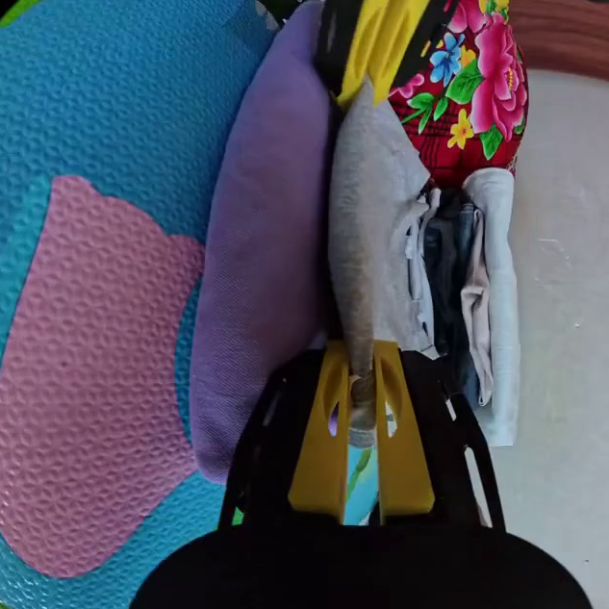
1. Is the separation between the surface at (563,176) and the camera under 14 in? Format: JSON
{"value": false}
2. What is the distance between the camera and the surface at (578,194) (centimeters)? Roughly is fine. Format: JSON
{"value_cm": 60}
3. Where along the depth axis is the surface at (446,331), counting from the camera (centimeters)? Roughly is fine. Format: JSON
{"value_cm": 44}
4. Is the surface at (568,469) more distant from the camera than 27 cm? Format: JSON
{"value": true}
